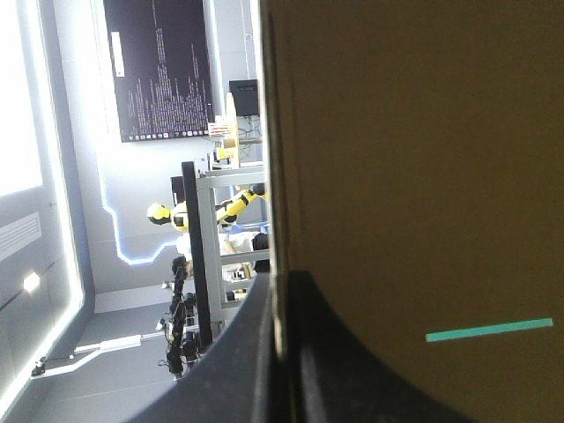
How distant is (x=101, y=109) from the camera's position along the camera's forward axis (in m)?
4.801

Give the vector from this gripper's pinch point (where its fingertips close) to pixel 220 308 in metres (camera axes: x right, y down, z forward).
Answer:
(-0.228, 0.436, 1.592)

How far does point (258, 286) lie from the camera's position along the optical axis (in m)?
0.106

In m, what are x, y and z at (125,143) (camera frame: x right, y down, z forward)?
(-1.705, -0.522, 4.880)

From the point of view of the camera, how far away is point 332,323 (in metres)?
0.088

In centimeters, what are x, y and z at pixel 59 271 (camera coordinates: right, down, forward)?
(-223.2, 83.7, 448.4)

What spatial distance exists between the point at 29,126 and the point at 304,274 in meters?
4.897

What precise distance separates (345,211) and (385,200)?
13 millimetres

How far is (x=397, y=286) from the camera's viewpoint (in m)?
0.138

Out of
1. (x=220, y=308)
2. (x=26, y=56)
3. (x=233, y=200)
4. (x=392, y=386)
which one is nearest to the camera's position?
(x=392, y=386)

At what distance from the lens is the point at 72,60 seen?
4.692 meters

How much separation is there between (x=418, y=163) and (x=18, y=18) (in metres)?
5.135

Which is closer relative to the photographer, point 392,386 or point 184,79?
point 392,386

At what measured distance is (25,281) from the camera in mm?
4005

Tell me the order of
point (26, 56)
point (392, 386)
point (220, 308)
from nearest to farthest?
1. point (392, 386)
2. point (220, 308)
3. point (26, 56)

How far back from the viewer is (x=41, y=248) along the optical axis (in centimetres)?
428.8

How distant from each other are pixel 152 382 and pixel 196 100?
113.34 inches

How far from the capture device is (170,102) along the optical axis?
4.851 meters

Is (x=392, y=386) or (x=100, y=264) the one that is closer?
(x=392, y=386)

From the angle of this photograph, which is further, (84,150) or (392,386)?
(84,150)

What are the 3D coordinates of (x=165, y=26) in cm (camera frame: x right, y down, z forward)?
(-121.5, -175.2, 470.8)

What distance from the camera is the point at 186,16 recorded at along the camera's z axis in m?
4.715

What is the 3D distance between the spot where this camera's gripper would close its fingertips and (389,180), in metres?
0.050

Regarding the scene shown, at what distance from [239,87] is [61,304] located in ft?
9.303

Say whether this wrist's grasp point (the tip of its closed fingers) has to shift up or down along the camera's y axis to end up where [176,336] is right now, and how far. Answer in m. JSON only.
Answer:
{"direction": "down", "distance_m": 0.657}

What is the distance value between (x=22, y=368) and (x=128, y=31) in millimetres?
3418

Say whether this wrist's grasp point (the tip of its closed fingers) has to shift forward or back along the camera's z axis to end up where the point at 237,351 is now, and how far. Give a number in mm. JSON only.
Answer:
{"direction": "back", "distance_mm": 41}
